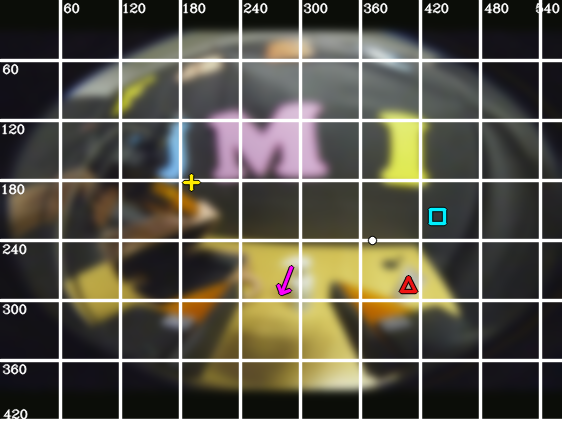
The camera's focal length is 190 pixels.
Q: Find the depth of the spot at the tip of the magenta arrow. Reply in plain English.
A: Looking through the camera, the spot at the tip of the magenta arrow is about 409 millimetres away.
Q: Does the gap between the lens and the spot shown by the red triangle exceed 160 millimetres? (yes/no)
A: Yes
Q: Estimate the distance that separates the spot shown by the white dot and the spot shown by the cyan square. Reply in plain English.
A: In the real scene, the spot shown by the white dot and the spot shown by the cyan square are separated by 267 millimetres, point to point.
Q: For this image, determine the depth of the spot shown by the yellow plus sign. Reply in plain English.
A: The image puts the spot shown by the yellow plus sign at a depth of 630 millimetres.
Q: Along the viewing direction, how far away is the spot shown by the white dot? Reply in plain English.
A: The distance from the camera to the spot shown by the white dot is 574 millimetres.
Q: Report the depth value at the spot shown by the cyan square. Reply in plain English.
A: The depth of the spot shown by the cyan square is 479 millimetres.
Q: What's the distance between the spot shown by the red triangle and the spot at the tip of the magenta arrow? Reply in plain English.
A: The estimated distance from the spot at the tip of the magenta arrow to the spot shown by the red triangle is 287 millimetres.
